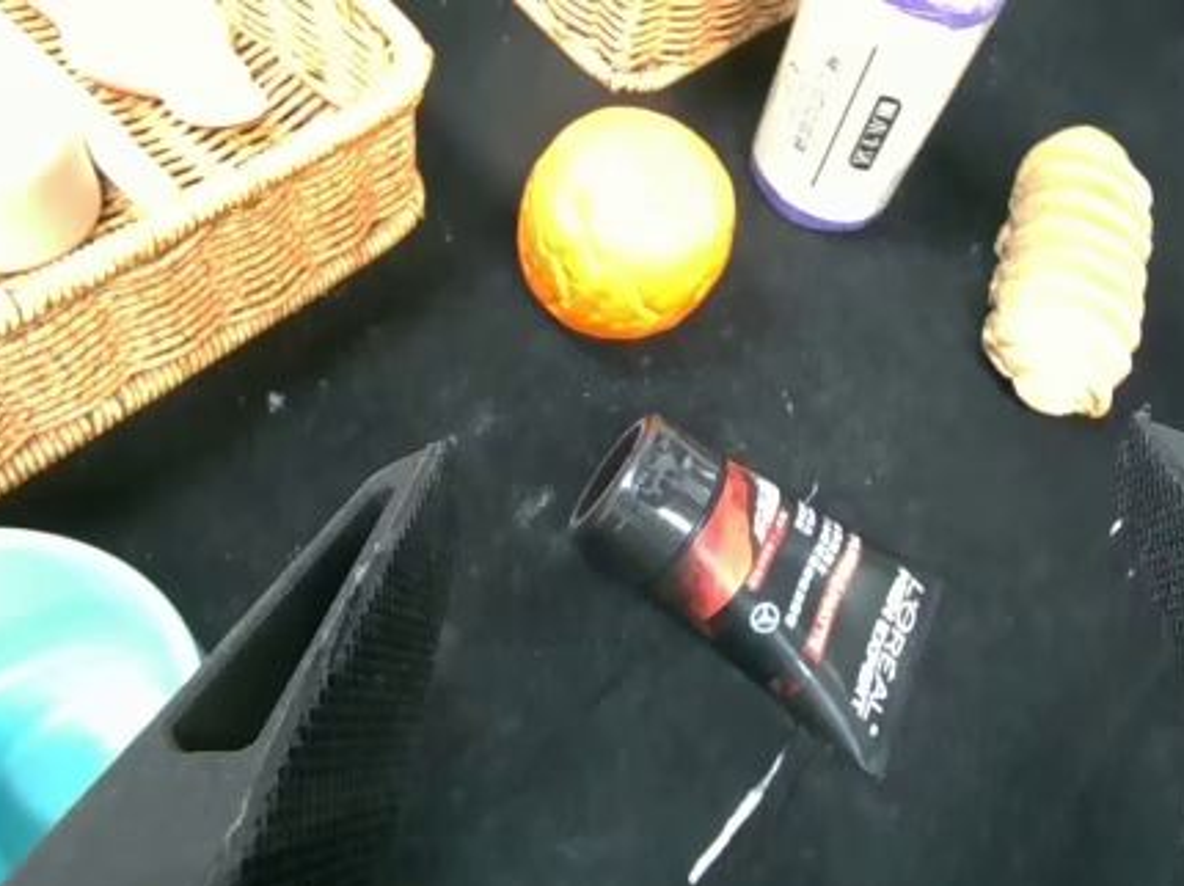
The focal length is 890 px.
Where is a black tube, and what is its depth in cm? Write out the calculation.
Position in the image: (808, 606)
Opposite edges: (718, 650), (816, 514)
Apparent span = √((816 - 718)² + (650 - 514)²) = 168 px
Physical span ≈ 5.4 cm
Distance from the camera = focal length · physical span / apparent span = 890 · 5.4 / 168 = 28.6 cm
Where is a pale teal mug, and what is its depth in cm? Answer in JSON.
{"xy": [26, 650], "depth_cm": 20.6}
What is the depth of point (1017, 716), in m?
0.316
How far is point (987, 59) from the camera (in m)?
0.459
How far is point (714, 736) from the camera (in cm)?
28.2
